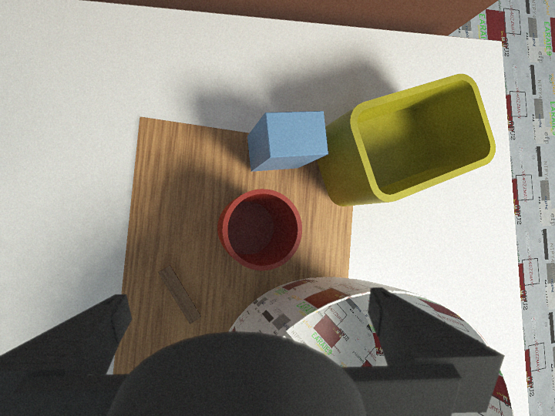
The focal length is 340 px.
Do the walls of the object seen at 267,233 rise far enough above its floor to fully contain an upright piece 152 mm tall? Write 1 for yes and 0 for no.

0

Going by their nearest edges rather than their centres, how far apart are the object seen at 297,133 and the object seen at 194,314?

144 mm

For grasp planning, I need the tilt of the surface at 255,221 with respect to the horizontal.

0 degrees

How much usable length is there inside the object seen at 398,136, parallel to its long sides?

152 mm

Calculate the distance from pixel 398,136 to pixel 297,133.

197 mm

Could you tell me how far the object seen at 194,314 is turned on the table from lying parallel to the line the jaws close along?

61 degrees

